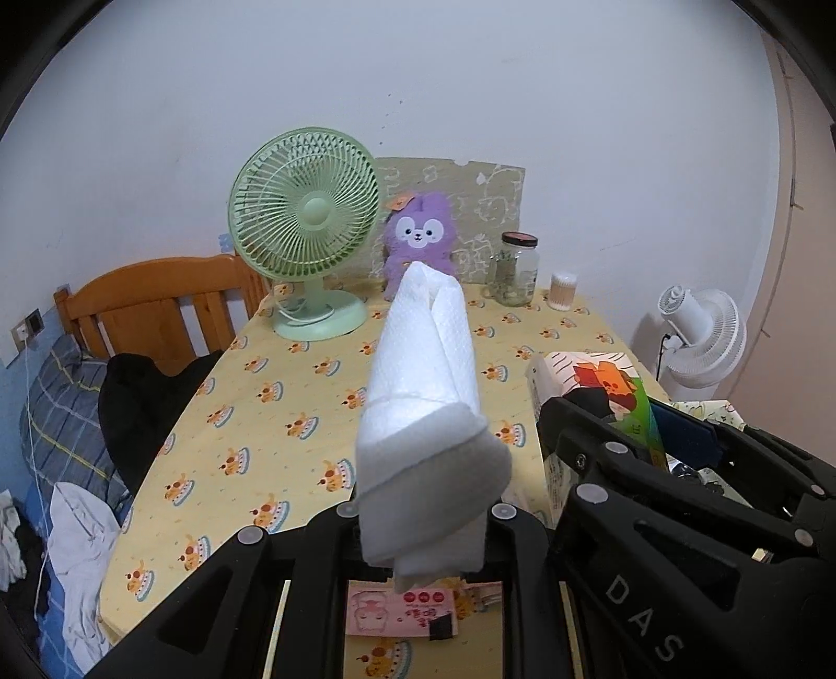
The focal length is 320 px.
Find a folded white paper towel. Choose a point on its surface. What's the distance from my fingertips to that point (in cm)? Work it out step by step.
Where the fingertips would meet: at (420, 449), depth ≈ 13.1 cm
Folded white paper towel: at (423, 396), depth ≈ 6.6 cm
Ahead = object depth - fingertip depth = 6.6 - 13.1 = -6.5 cm
Right of the fingertips ≈ 0.1 cm
Down from the fingertips ≈ -2.8 cm
Total distance = √(ahead² + right² + down²) = √((-6.5)² + 0.1² + (-2.8)²) = 7.1 cm
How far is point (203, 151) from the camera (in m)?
0.47
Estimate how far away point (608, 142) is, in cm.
51.0
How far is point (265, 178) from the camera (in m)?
0.31
